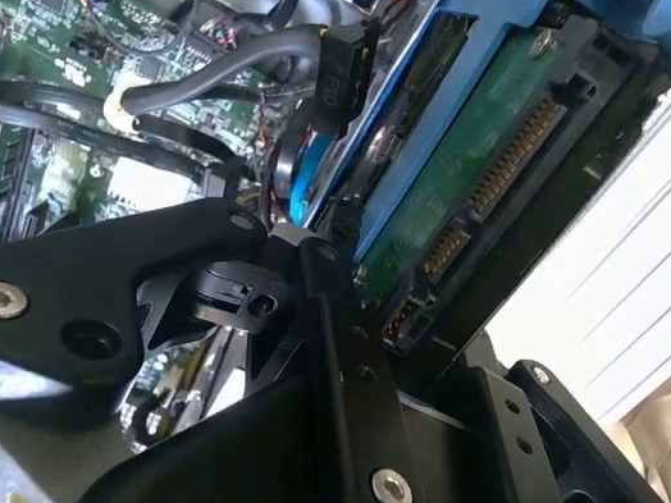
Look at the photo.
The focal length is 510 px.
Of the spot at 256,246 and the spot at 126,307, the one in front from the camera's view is the spot at 126,307.
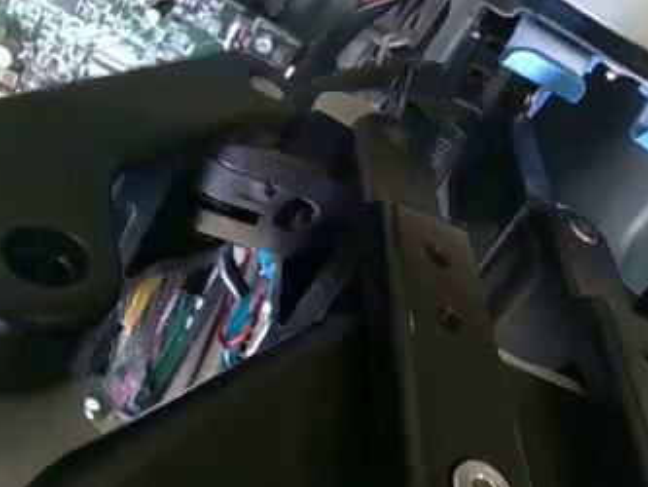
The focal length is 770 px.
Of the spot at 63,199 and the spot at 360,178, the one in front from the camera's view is the spot at 63,199.
